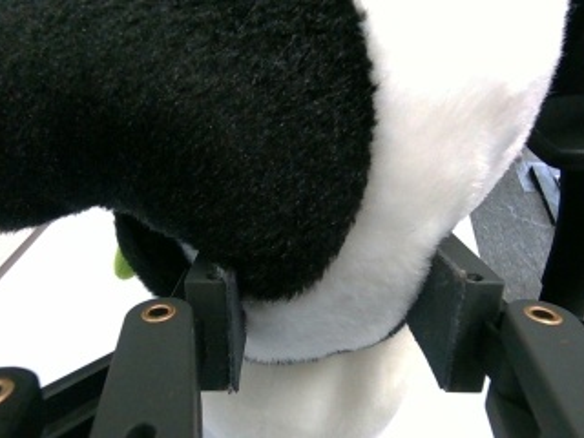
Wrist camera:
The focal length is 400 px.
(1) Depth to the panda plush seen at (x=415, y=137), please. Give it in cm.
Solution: about 7cm
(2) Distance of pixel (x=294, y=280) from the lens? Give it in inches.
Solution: about 3in
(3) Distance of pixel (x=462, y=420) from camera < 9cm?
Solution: no
